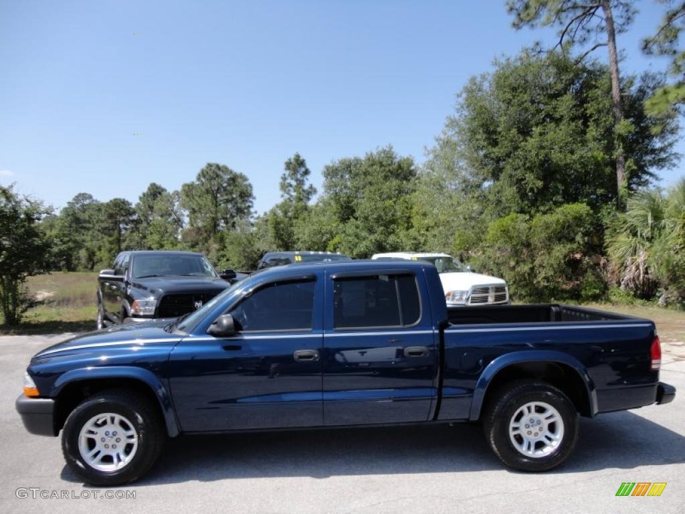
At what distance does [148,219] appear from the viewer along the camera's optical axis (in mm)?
75062

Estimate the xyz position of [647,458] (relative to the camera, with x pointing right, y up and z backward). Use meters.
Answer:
(2.70, -1.79, -4.25)

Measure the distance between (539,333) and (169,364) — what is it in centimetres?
306

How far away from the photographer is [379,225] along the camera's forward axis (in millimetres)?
27875

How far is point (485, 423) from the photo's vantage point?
13.3 feet

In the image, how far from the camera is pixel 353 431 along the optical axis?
4984mm

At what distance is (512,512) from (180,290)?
596 centimetres

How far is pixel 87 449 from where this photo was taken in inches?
151

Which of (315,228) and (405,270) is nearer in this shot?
(405,270)

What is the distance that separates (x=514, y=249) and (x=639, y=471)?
11.2 meters

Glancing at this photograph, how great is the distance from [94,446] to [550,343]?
382 cm

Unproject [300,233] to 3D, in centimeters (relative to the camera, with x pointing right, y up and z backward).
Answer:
(-317, 175, -3638)

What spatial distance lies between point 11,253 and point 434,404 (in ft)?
35.0

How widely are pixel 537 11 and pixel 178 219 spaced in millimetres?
48995

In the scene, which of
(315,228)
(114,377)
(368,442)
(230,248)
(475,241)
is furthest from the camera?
(230,248)

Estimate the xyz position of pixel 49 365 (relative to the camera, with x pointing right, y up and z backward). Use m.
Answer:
(-2.36, -0.88, -3.87)

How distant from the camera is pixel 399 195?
32594 millimetres

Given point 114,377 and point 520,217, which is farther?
point 520,217

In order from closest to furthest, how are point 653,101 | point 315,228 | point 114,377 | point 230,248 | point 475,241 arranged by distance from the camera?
point 114,377 → point 653,101 → point 475,241 → point 315,228 → point 230,248

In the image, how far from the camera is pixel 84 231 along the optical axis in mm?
75562

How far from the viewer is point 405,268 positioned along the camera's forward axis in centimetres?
422

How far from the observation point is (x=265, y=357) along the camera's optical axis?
3.88 meters

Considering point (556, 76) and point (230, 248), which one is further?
point (230, 248)
